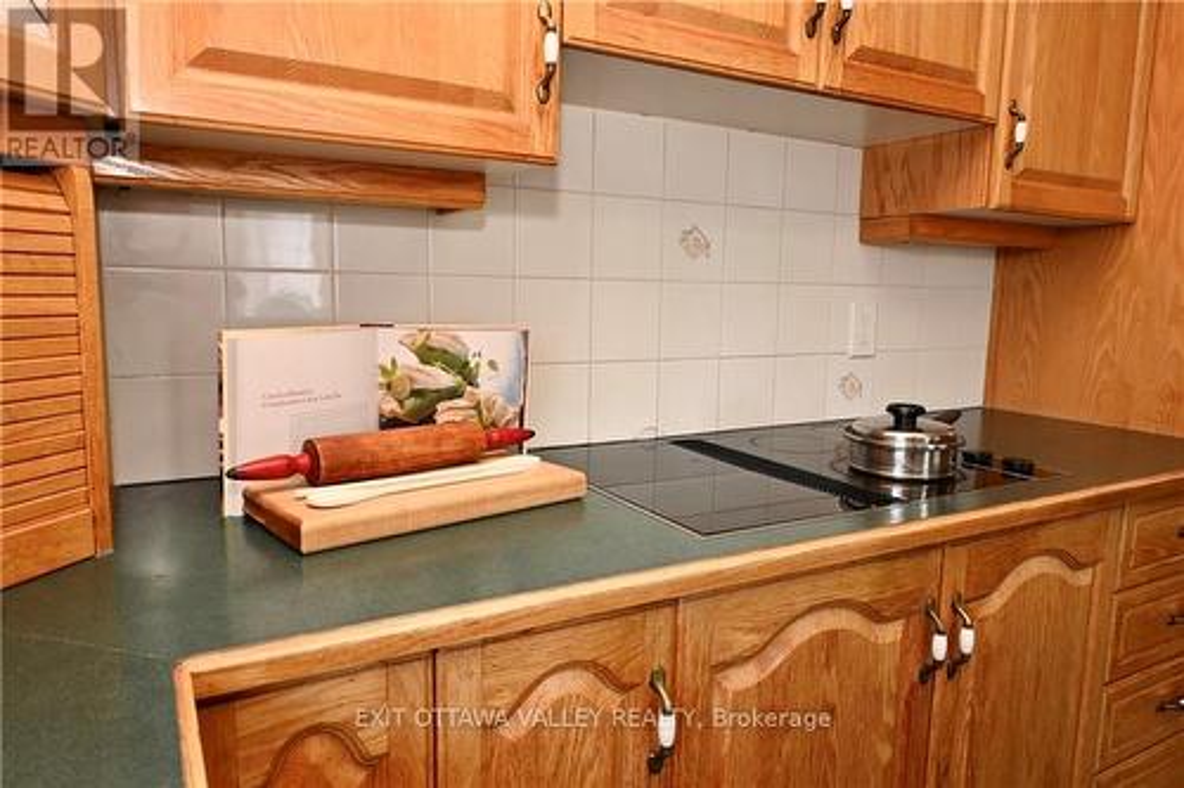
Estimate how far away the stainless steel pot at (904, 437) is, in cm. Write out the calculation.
Opposite edges: (845, 439), (964, 443)
Real size: about 19.2 cm
Apparent size = sqrt((964 - 845)^2 + (443 - 439)^2) = 119 px
Focal length: about 790 px
Distance from the camera = focal length * real size / apparent size = 790 * 19.2 / 119 = 127.5 cm
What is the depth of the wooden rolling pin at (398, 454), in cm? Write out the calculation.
Opposite edges: (224, 474), (534, 435)
Real size: about 38.5 cm
Apparent size = sqrt((534 - 224)^2 + (474 - 435)^2) = 312 px
Distance from the camera = focal length * real size / apparent size = 790 * 38.5 / 312 = 97.5 cm
